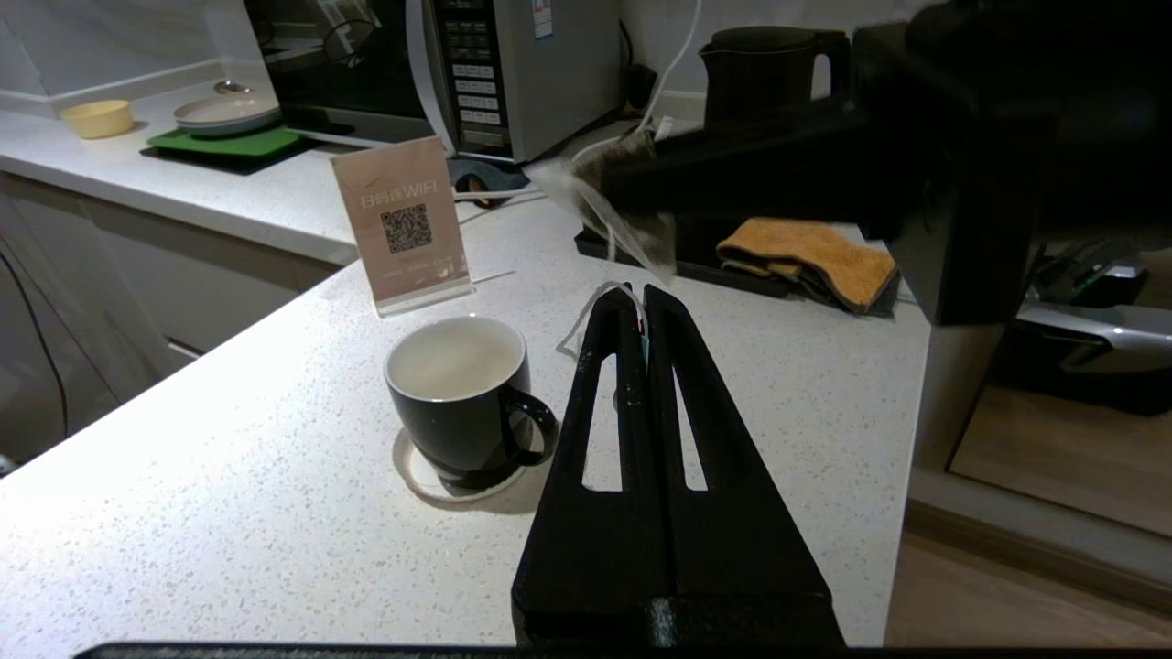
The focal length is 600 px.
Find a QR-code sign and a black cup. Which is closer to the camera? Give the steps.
QR-code sign: at (405, 222), depth ≈ 57.2 cm
Black cup: at (458, 364), depth ≈ 41.2 cm
Comparison: 41.2 < 57.2
Closer to the camera: black cup
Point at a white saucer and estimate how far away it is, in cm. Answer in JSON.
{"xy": [413, 465], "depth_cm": 43.1}
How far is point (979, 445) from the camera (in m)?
1.41
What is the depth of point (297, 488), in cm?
42.2
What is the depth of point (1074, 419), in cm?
146.3
